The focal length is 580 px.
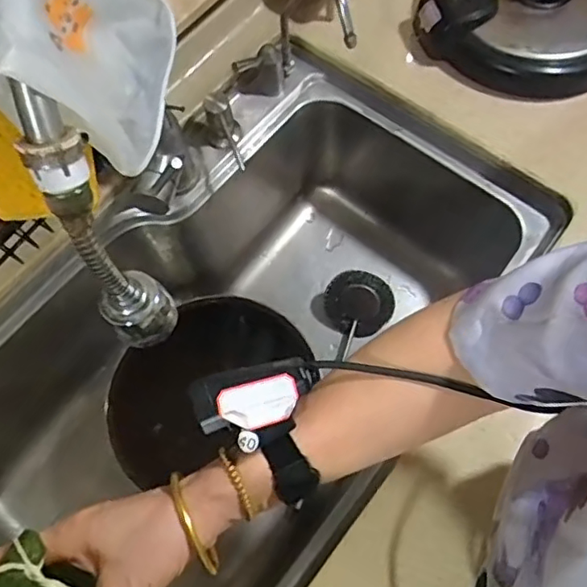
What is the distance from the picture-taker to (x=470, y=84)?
0.69 meters

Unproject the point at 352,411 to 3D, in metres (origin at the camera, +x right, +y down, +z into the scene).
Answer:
(0.037, 0.073, 0.362)

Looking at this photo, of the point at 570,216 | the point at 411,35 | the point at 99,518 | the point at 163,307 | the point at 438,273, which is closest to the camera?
the point at 99,518

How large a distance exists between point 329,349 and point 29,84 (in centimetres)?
60.7

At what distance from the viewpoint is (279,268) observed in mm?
893

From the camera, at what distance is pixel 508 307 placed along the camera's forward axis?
0.32 metres

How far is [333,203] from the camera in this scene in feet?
2.92

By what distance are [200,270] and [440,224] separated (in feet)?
1.12

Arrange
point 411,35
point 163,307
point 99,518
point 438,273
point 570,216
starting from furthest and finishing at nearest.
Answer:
point 438,273, point 411,35, point 570,216, point 163,307, point 99,518

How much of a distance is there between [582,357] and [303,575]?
0.35 metres

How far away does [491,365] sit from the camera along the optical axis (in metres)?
0.34

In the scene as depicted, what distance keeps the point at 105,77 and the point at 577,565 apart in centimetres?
35.5

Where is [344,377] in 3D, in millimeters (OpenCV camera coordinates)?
(31, 51, 356)

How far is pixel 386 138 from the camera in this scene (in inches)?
29.45

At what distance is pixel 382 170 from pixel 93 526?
59.6 cm

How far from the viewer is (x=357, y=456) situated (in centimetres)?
37.3

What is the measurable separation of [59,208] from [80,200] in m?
0.01

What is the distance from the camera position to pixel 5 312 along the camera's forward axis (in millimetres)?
650

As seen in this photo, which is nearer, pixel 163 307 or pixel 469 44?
pixel 163 307

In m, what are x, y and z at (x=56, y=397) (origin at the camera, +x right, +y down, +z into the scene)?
(-0.322, 0.141, 0.812)

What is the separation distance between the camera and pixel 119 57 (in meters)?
0.36

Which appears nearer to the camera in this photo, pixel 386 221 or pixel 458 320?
pixel 458 320
